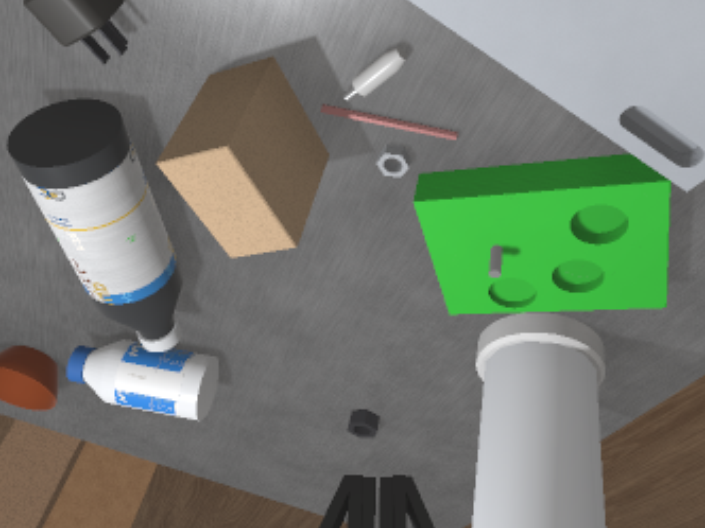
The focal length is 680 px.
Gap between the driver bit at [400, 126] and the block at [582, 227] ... 0.023 metres
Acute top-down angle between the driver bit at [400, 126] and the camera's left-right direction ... 5°
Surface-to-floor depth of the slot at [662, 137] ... 0.011 metres
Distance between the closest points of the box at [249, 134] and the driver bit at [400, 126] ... 0.010 metres
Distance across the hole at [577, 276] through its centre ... 0.030 metres
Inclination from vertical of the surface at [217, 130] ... 0°
